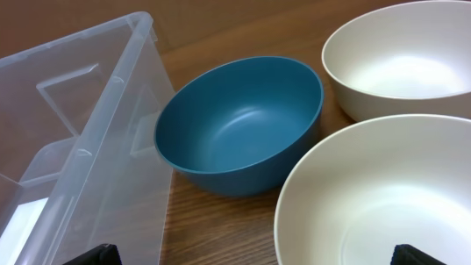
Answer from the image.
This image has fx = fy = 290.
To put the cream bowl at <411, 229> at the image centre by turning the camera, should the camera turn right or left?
Right.
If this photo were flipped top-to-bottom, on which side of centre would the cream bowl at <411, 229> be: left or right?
Right.
